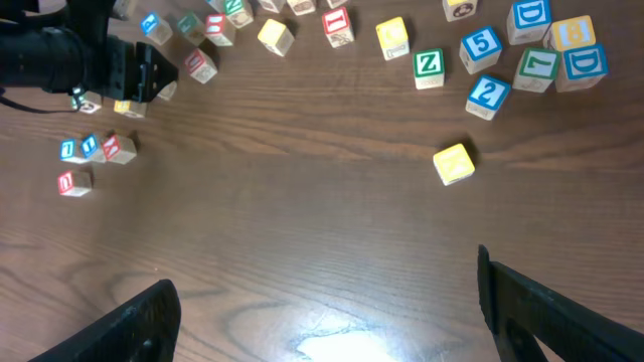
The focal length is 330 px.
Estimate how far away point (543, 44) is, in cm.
33.3
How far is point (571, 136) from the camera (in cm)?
31.8
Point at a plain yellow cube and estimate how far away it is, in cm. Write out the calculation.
Pixel: (453, 161)
Edges: (446, 148), (461, 179)
Span in the image = √((461 − 446)² + (179 − 148)²) = 34 px
Real span ≈ 3.4 cm
Distance from the camera = focal length × real span / span in the image = 330 × 3.4 / 34 = 33.0 cm
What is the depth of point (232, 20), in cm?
45.1
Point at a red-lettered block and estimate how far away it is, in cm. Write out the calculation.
Pixel: (119, 149)
Edges: (114, 135), (124, 163)
Span in the image = √((124 − 114)² + (163 − 135)²) = 30 px
Real span ≈ 4.4 cm
Distance from the camera = focal length × real span / span in the image = 330 × 4.4 / 30 = 48.4 cm
